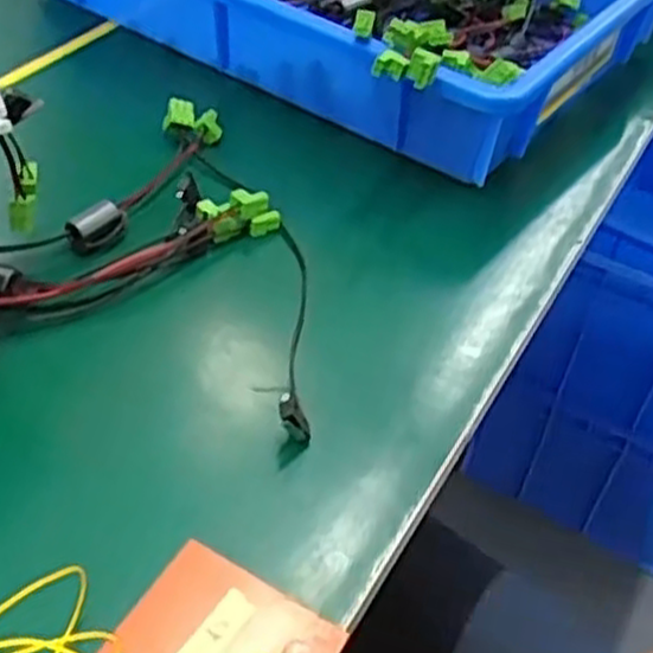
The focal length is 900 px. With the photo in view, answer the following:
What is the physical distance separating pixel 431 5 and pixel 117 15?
9.35 inches

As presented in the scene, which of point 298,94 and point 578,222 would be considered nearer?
point 298,94

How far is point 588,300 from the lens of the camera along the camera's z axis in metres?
0.999

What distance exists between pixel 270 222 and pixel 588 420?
725mm

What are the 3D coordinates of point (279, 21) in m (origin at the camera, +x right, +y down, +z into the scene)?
(-0.029, -0.187, 0.547)

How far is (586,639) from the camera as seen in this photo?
1.325 m

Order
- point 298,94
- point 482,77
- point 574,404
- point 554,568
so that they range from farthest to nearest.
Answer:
1. point 554,568
2. point 574,404
3. point 298,94
4. point 482,77

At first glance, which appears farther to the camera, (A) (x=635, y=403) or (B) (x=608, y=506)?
(B) (x=608, y=506)

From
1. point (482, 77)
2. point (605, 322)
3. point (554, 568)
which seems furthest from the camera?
point (554, 568)

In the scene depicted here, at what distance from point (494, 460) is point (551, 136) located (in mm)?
637

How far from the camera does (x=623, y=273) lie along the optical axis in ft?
3.161

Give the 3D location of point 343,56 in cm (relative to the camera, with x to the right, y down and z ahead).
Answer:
(1.0, -16.2, 53.5)

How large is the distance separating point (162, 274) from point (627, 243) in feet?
2.208

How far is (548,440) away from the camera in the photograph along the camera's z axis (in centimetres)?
118.4

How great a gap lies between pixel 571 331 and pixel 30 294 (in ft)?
2.427

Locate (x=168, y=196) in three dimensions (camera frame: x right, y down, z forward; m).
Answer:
(-0.089, -0.074, 0.505)

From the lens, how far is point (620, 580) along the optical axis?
131.9 cm

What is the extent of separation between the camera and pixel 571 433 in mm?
1158

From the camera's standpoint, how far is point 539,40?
2.299 ft

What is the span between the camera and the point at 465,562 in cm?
56.1

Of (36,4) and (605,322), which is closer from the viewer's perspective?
(36,4)

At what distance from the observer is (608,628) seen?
1326mm

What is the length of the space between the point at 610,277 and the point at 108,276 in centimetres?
65.8
